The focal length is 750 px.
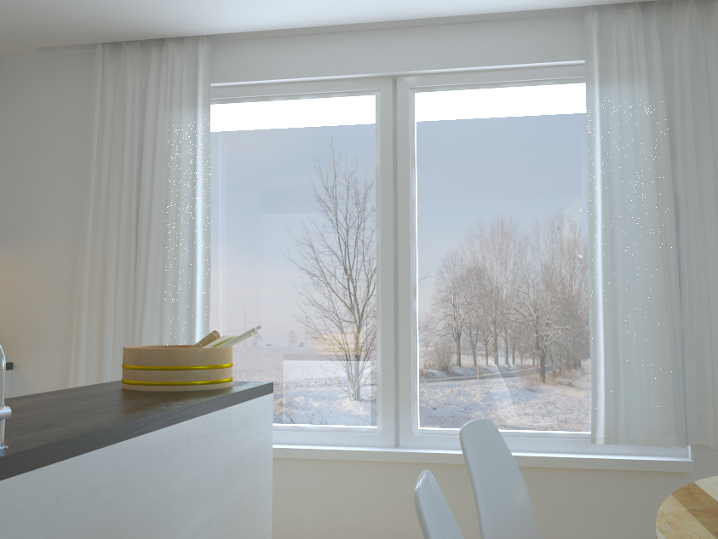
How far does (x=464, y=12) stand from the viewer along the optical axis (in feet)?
12.2

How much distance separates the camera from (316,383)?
12.9 feet

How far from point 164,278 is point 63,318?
26.5 inches

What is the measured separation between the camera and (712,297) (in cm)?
346

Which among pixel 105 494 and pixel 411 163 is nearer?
pixel 105 494

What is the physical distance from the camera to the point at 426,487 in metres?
1.37

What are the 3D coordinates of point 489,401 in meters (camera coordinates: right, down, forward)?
(0.65, 0.65, 3.78)

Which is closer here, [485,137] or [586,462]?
[586,462]

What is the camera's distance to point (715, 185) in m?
3.51

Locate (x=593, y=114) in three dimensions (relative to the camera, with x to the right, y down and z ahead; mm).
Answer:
(1143, -757, 3666)

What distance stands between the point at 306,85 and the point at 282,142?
1.09 feet

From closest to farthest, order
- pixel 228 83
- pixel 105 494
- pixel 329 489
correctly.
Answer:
pixel 105 494 < pixel 329 489 < pixel 228 83

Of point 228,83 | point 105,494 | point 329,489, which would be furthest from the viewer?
point 228,83

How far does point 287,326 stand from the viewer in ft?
13.1

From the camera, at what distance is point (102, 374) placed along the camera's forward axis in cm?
393

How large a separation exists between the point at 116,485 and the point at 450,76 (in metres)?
2.86

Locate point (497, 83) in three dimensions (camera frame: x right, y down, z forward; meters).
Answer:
(0.72, -0.96, 3.86)

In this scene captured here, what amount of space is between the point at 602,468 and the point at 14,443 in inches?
111

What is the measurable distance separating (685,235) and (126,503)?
279 cm

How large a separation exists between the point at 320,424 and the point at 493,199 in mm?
1458

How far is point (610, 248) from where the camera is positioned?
142 inches

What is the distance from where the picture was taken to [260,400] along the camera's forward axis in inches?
105

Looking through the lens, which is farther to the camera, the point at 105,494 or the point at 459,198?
the point at 459,198
